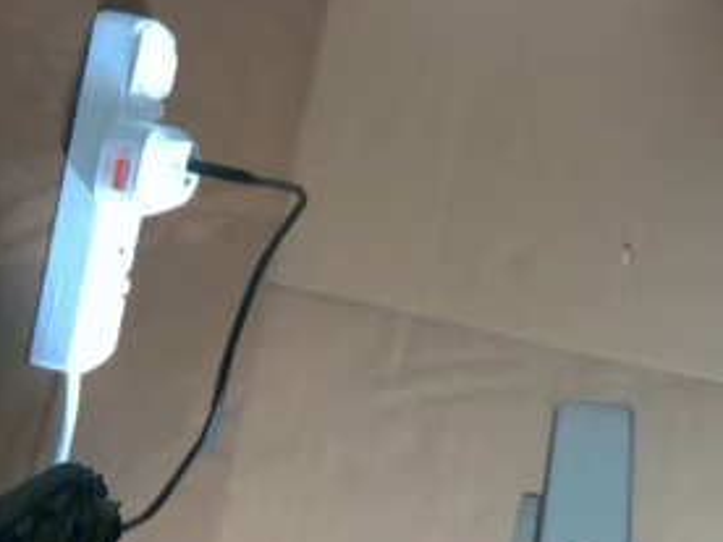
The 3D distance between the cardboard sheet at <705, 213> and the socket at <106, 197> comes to 23.2 in.
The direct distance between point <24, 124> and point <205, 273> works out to 12.3 in.
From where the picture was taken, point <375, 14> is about 35.5 in away.
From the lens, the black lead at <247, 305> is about 34.2 in away.
